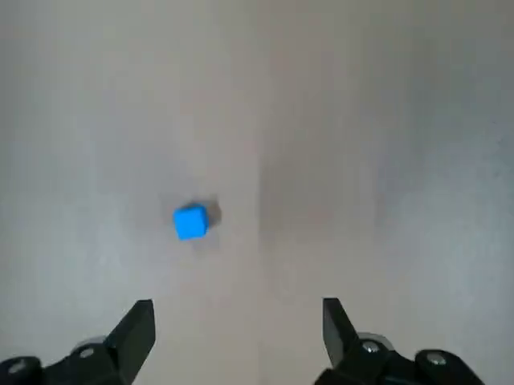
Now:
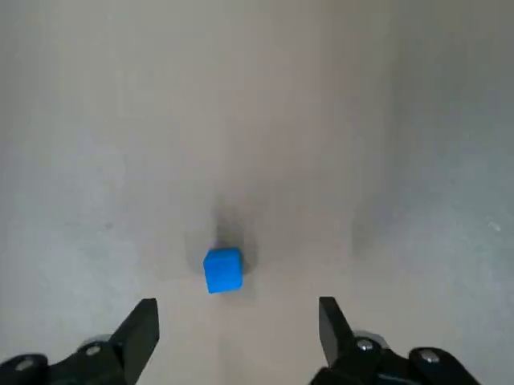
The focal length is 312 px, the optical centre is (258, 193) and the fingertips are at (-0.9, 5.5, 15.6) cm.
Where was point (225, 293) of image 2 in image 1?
[193, 240]
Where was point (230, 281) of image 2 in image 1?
[194, 228]
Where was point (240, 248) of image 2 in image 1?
[205, 207]
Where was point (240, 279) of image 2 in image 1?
[204, 230]
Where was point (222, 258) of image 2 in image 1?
[189, 215]
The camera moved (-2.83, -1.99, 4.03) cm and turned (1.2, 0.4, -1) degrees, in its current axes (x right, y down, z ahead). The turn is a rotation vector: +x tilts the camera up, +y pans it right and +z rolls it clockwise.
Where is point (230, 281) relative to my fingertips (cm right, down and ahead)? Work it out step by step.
In image 1: (194, 228)
Lens distortion: small
With the camera's turn undone = (194, 228) rotated by (-1.2, -0.4, 1) degrees = (191, 234)
Parallax in y = 234 - 281 = -47 px
Pixels from centre = 234 - 193 = 41 px
Depth = (focal length * move down - pixels from centre * move ahead) / parallax = (312 * (-1.99) - 41 * 4.03) / (-47) = (-620.88 - 165.23) / (-47) = -786.11 / (-47) = 16.7 cm
Right of the camera = (x - centre x) * depth / focal length = (230 - 258) * 16.7 / 312 = -1.5 cm
Down from the camera = (y - centre y) * depth / focal length = (281 - 193) * 16.7 / 312 = 4.7 cm
From the fingertips = (right, down, depth) - fingertips = (-1.5, 4.7, 16.7) - (-0.9, 5.5, 15.6) = (-0.6, -0.8, 1.1) cm
Would closing now pinch that exact spot? maybe
